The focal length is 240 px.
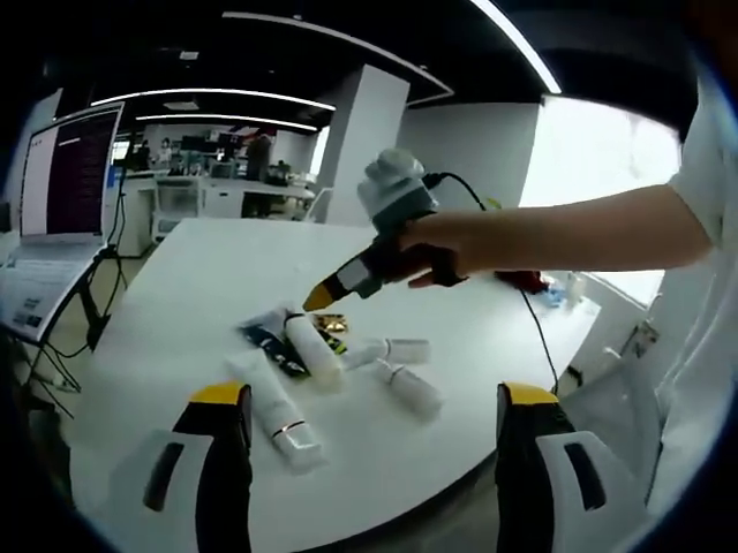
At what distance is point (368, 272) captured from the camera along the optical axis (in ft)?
0.789

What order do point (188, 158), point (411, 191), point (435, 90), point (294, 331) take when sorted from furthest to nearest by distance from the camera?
point (188, 158), point (435, 90), point (294, 331), point (411, 191)

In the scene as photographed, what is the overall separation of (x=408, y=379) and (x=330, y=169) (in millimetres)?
3006

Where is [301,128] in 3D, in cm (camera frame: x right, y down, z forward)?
(-181.7, -371.9, 513.5)

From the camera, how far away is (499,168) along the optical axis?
239.2cm

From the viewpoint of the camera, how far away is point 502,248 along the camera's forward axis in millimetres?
197

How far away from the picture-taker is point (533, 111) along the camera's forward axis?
1.885 m

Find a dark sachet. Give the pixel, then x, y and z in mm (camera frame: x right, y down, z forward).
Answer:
(263, 342), at (-176, 106, 352)

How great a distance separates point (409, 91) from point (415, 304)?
387.3cm

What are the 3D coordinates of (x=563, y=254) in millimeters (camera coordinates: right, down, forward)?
(173, -21, 173)

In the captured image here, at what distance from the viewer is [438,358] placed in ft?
1.411

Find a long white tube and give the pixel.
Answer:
(273, 411)

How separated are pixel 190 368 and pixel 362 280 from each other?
277 mm

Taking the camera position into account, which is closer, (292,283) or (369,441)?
(369,441)

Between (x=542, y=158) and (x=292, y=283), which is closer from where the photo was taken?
(x=292, y=283)

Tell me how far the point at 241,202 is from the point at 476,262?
2.401 metres

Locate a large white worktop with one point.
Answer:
(209, 265)

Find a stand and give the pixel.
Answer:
(78, 309)

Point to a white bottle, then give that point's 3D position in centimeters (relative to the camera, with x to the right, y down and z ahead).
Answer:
(309,348), at (-9.1, 10.2, 32.7)

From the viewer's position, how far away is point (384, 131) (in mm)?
2774

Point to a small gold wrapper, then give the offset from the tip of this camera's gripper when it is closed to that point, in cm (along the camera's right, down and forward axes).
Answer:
(331, 324), offset (-7.8, 4.1, 33.3)

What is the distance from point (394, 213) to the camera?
235mm

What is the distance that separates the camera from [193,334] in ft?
1.031
